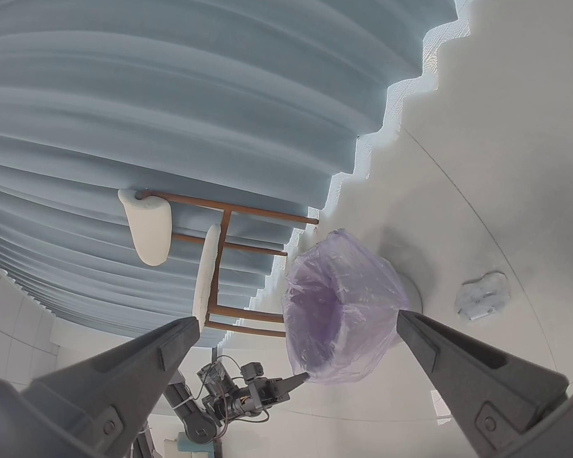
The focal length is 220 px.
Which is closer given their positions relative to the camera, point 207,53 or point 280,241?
point 207,53

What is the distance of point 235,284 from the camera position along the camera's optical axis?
1321mm

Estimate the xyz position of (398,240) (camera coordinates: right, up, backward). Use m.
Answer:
(0.279, -0.032, -0.499)

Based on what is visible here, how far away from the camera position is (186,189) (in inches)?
29.46

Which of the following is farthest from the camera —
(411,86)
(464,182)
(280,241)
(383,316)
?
(280,241)

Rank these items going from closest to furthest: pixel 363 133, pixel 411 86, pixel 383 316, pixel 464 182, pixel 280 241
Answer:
pixel 383 316 → pixel 464 182 → pixel 411 86 → pixel 363 133 → pixel 280 241

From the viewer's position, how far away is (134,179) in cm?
67.9

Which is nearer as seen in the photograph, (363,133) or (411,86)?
(411,86)

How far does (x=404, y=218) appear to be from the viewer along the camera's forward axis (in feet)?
1.61

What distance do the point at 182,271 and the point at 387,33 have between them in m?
1.33

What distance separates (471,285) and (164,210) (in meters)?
0.90

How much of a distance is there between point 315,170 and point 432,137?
0.45 metres

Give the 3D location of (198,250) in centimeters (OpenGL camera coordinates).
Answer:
(-44.8, -11.4, -106.9)

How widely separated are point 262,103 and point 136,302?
5.751 feet

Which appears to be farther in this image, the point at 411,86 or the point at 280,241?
the point at 280,241

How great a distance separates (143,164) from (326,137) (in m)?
0.60

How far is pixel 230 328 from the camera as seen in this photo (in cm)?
87.9

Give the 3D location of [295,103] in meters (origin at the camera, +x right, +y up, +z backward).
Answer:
(0.022, 0.362, -0.567)

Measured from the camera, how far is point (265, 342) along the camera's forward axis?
1328mm

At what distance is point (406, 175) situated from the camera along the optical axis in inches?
19.52

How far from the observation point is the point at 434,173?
0.41 metres

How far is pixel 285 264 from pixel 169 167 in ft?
2.45

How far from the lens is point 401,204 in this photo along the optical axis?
0.51m
